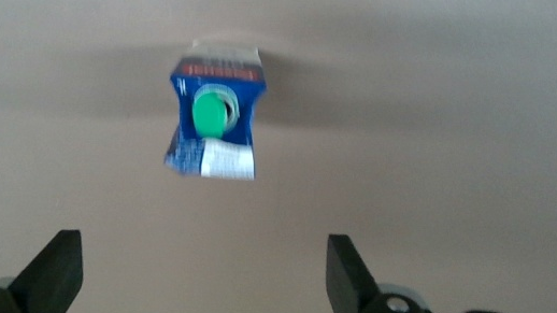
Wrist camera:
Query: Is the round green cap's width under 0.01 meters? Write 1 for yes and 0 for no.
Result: 0
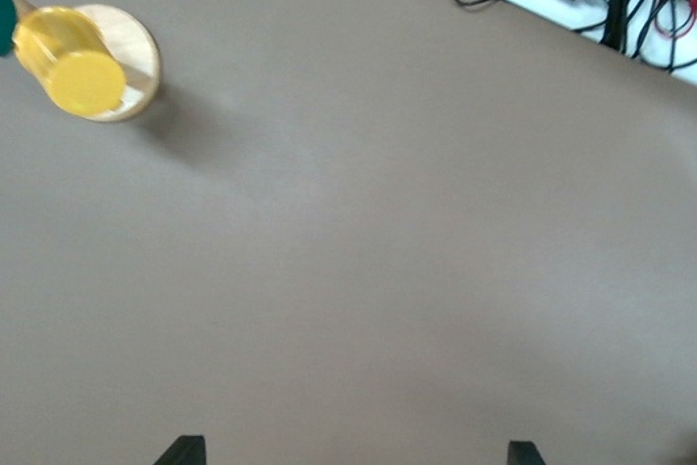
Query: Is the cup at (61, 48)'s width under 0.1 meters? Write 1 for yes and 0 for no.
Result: 1
